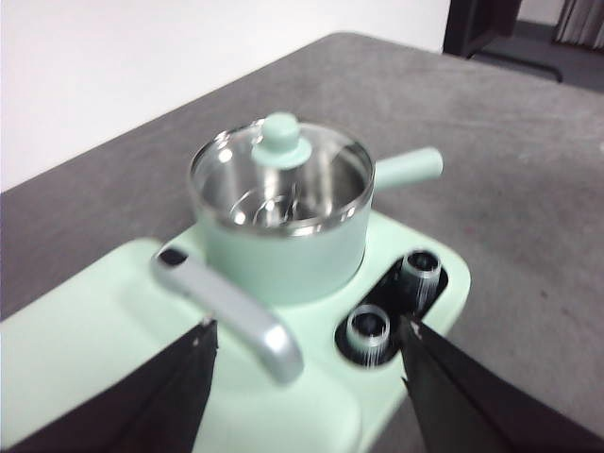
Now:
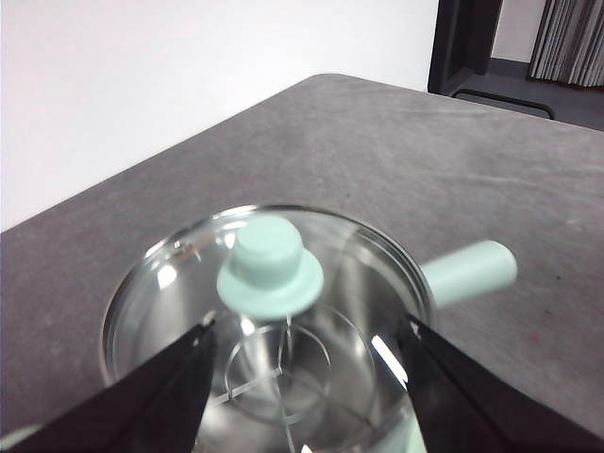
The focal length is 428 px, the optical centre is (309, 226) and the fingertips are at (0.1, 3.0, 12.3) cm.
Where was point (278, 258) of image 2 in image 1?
[285, 133]
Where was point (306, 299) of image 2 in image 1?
[300, 160]
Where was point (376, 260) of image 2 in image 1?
[347, 151]
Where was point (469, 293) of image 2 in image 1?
[410, 181]
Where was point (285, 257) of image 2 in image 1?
[289, 133]
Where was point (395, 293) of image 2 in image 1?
[356, 171]
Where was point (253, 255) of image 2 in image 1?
[271, 131]
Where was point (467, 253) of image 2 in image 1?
[411, 156]
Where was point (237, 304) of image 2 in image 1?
[262, 161]
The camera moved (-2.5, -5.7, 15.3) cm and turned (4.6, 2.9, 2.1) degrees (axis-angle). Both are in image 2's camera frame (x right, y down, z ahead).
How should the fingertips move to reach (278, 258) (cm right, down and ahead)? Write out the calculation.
In image 1: (285, 133)
Lens distortion: small
With the camera's turn undone = (285, 133) rotated by (-4.6, -2.9, -2.1) degrees = (261, 169)
Shift in y = 169 - 258 = -89 px
Pixels from centre = 169 - 226 = -57 px
Depth = (focal length × move down - pixels from centre × move ahead) / shift = (428 × (-5.7) - (-57) × 15.3) / (-89) = (-2439.6 - (-872.1)) / (-89) = -1567.5 / (-89) = 17.6 cm
Right of the camera = (x - centre x) × depth / focal length = (278 - 309) × 17.6 / 428 = -1.3 cm
Down from the camera = (y - centre y) × depth / focal length = (258 - 226) × 17.6 / 428 = 1.3 cm
Offset = (right, down, depth) - fingertips = (-1.3, 1.3, 17.6) - (0.1, 3.0, 12.3) = (-1.4, -1.7, 5.3) cm
Between the fingers? no
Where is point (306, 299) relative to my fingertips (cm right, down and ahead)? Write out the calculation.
In image 1: (300, 160)
Lens distortion: small
With the camera's turn undone = (300, 160) rotated by (-4.6, -2.9, -2.1) degrees = (277, 195)
Shift in y = 195 - 299 = -104 px
Pixels from centre = 195 - 226 = -31 px
Depth = (focal length × move down - pixels from centre × move ahead) / shift = (428 × (-5.7) - (-31) × 15.3) / (-104) = (-2439.6 - (-474.3)) / (-104) = -1965.3 / (-104) = 18.9 cm
Right of the camera = (x - centre x) × depth / focal length = (306 - 309) × 18.9 / 428 = -0.1 cm
Down from the camera = (y - centre y) × depth / focal length = (299 - 226) × 18.9 / 428 = 3.2 cm
Offset = (right, down, depth) - fingertips = (-0.1, 3.2, 18.9) - (0.1, 3.0, 12.3) = (-0.2, 0.2, 6.6) cm
Between the fingers? no
